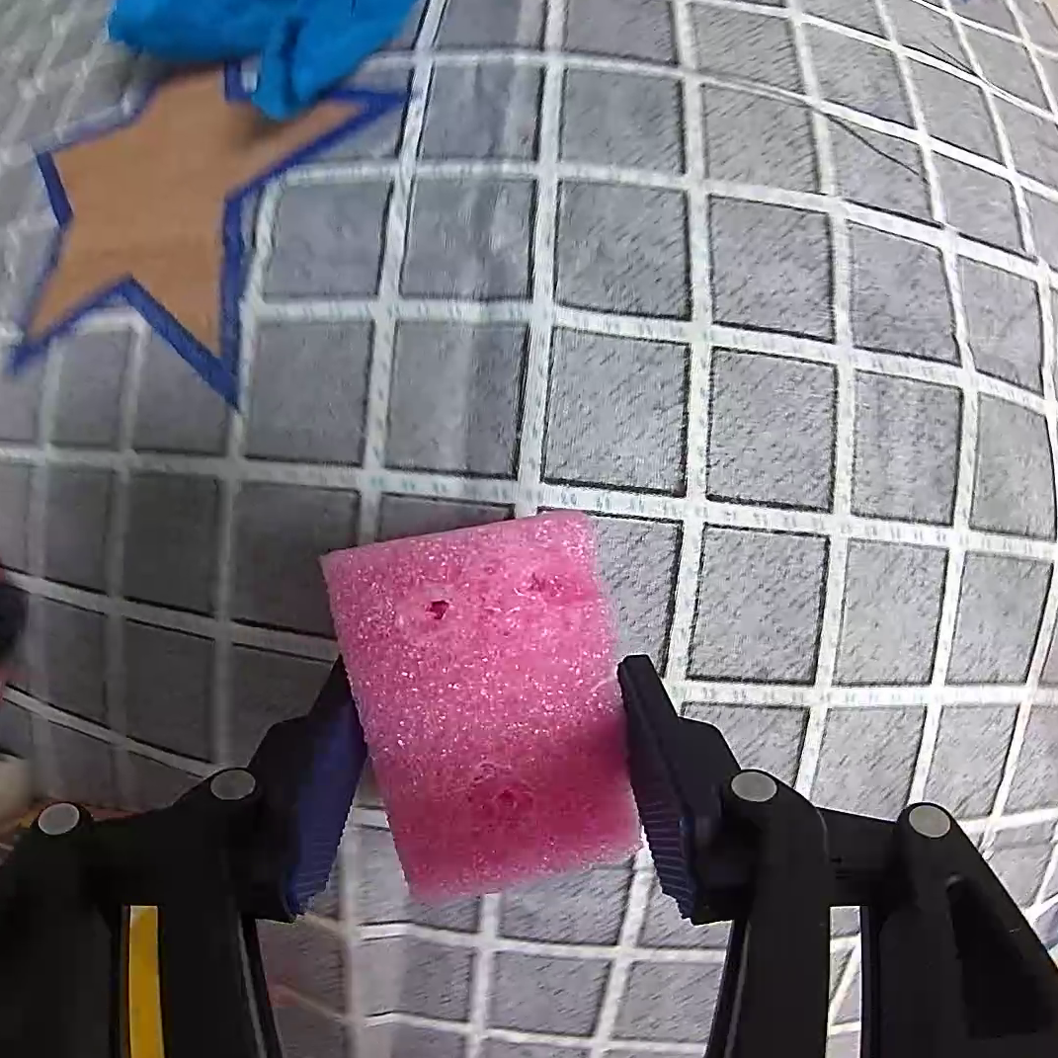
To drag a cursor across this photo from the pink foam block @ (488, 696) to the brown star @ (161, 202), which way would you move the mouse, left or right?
Left
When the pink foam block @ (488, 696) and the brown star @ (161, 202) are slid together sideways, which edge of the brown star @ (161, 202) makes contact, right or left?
Right
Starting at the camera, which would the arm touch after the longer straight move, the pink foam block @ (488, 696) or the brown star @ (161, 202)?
The brown star
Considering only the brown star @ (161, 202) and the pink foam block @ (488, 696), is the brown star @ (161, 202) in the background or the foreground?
The background
